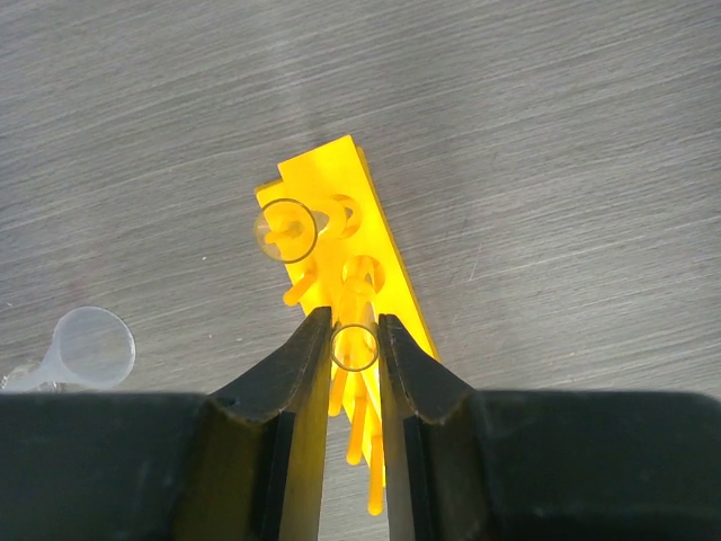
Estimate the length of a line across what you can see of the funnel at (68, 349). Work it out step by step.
Actual size ≈ 5.4 cm
Opposite edges: (67, 313), (69, 383)
Size in the image = sqrt((69 - 67)^2 + (383 - 313)^2) = 70 px
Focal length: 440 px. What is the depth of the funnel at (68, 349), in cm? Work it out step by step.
Depth = focal length * actual size / size in the image = 440 * 5.4 / 70 = 33.9 cm
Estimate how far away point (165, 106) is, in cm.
29.9
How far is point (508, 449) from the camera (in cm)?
3.1
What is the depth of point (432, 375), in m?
0.09
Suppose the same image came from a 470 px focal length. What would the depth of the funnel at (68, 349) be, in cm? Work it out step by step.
Depth = focal length * actual size / size in the image = 470 * 5.4 / 70 = 36.3 cm
